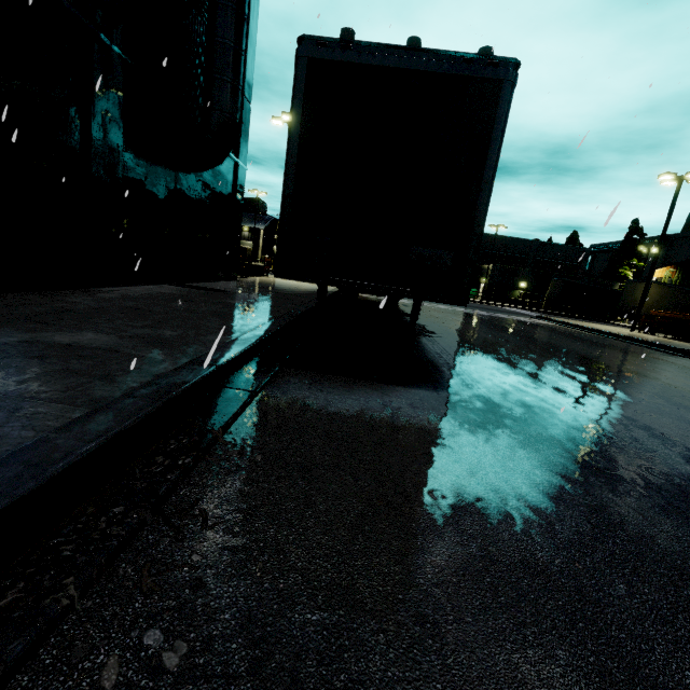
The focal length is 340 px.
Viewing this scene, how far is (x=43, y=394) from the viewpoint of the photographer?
95.8 inches

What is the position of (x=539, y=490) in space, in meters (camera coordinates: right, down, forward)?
(1.50, 1.12, 2.65)

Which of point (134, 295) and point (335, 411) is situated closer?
point (335, 411)

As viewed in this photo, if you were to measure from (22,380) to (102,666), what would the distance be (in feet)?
7.59

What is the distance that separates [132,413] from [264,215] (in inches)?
2302

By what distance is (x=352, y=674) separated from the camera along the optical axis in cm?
125

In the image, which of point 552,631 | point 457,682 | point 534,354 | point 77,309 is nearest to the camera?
point 457,682

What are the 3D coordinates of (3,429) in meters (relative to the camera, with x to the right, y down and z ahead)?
(-1.93, 0.48, 1.95)

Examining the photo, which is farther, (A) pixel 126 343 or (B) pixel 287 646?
(A) pixel 126 343

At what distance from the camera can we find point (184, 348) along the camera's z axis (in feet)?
13.2

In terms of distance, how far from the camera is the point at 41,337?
3.65 meters

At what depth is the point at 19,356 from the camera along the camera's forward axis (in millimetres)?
3059

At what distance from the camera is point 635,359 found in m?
11.3

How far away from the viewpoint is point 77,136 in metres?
6.83

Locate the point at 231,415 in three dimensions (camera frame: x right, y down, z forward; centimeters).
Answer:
(-98, 61, 296)

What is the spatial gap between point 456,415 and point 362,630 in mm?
2829

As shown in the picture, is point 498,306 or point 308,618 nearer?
point 308,618

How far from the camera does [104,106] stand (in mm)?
7102

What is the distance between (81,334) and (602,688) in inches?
198

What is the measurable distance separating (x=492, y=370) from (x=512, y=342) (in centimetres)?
516

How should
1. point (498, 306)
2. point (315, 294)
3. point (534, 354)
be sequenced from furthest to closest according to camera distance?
point (498, 306)
point (315, 294)
point (534, 354)

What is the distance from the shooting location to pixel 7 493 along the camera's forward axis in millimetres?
1466

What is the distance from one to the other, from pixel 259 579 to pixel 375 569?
56 centimetres
